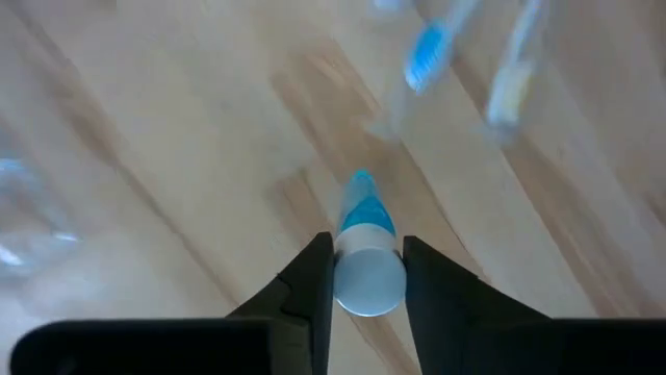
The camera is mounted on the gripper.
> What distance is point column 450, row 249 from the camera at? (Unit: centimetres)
Around 20.3 cm.
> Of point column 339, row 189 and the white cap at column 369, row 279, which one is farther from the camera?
My answer is point column 339, row 189.
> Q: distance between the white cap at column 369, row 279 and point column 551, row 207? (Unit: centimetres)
It's about 15.5 cm.
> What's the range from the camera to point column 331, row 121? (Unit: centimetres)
It's about 18.9 cm away.
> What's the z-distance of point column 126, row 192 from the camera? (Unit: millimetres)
Roughly 200 mm from the viewpoint.
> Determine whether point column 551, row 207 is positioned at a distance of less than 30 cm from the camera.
Yes
